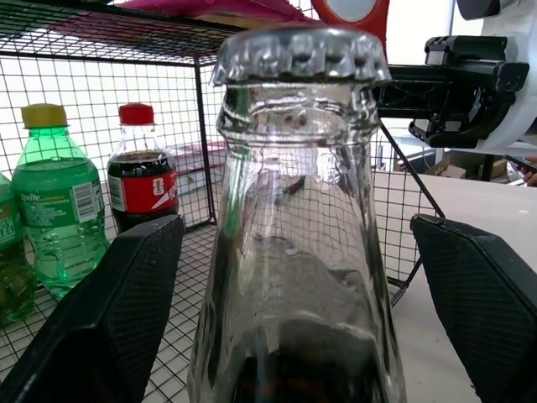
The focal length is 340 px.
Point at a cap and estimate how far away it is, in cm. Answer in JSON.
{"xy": [132, 113], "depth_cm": 28.1}
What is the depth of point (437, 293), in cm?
8.5
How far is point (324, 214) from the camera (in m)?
0.081
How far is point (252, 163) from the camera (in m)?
0.081
